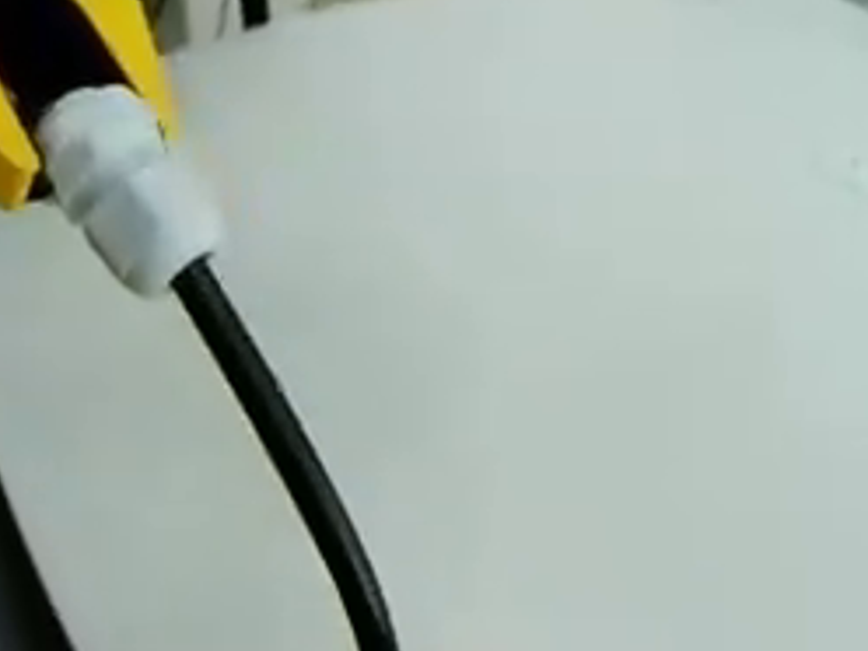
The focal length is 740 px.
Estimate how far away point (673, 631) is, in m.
0.240
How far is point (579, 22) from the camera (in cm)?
69.1
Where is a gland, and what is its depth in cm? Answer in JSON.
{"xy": [131, 190], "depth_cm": 10.1}
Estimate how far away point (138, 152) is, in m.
0.102
